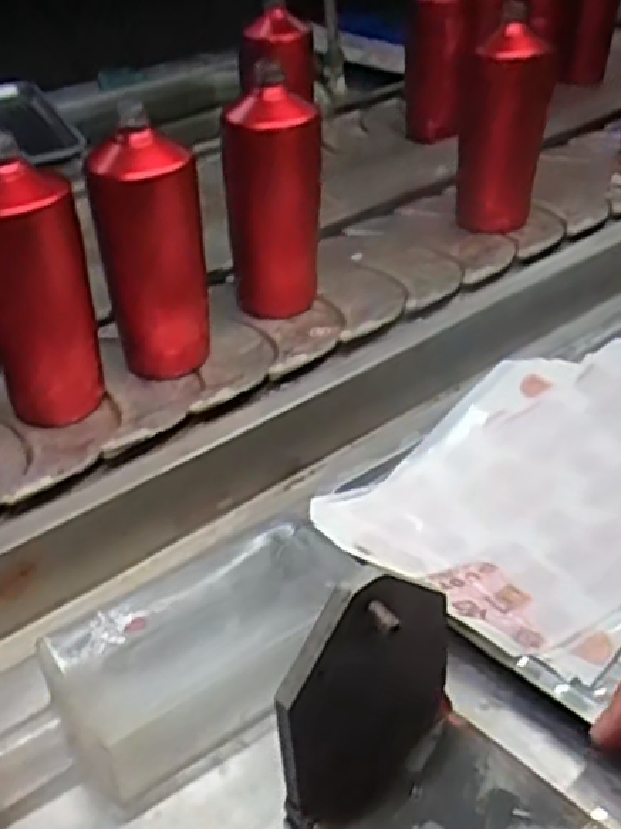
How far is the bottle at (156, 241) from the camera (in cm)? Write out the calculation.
Edges: (127, 100), (175, 379)
Real size ≈ 21.2 cm
Size in the image = √((175 − 127)² + (379 − 100)²) = 283 px
Focal length ≈ 890 px
Depth = focal length × real size ÷ size in the image = 890 × 21.2 ÷ 283 = 66.7 cm
